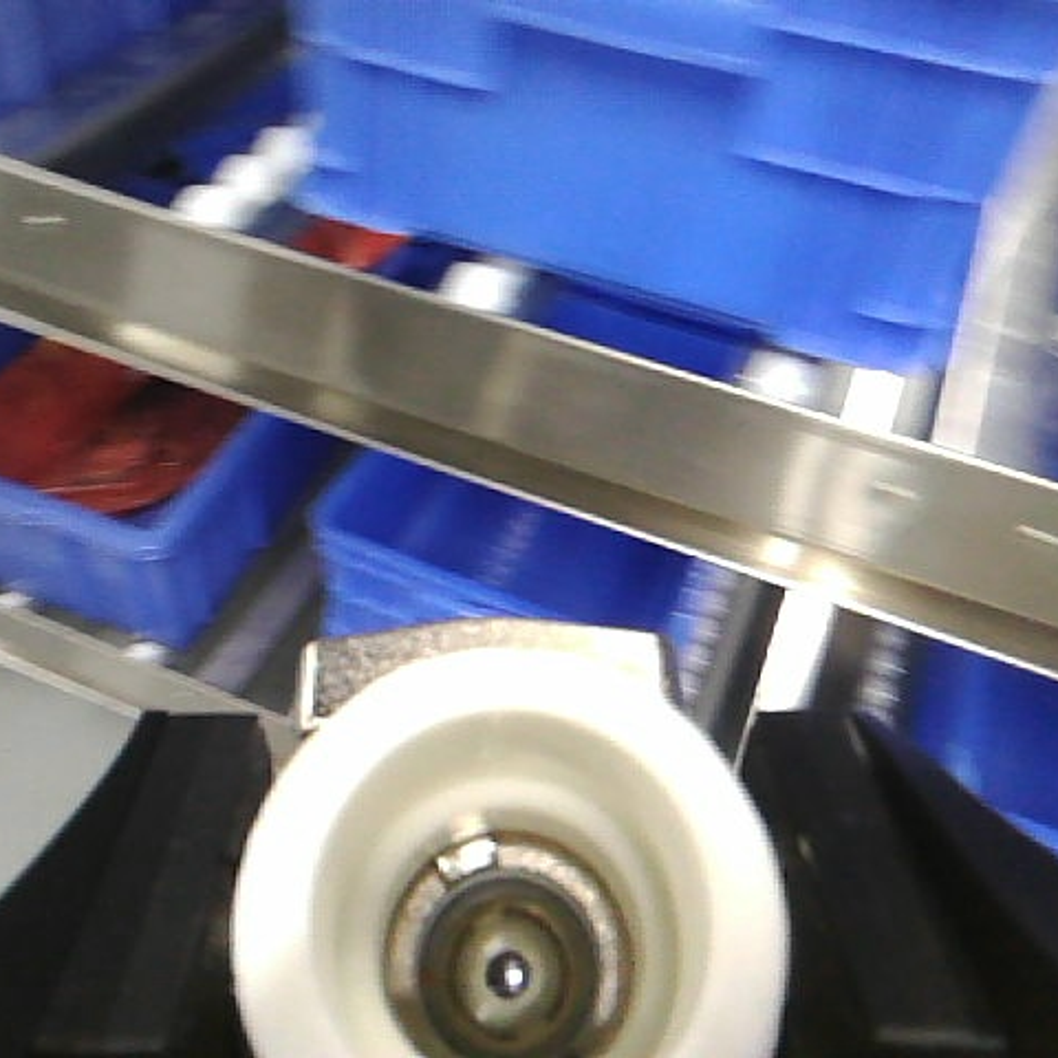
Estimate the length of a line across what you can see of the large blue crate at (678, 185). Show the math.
Real span ≈ 29.7 cm
Edge pixels: (305, 185), (995, 185)
Apparent span = 995 − 305 = 690 px
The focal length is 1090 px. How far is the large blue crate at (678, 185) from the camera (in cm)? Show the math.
Depth = focal length × real span / apparent span = 1090 × 29.7 / 690 = 46.9 cm
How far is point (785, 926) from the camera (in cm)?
9.0
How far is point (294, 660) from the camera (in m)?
1.030
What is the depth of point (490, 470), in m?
0.527
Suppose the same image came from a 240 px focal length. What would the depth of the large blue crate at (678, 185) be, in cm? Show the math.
Depth = focal length × real span / apparent span = 240 × 29.7 / 690 = 10.3 cm
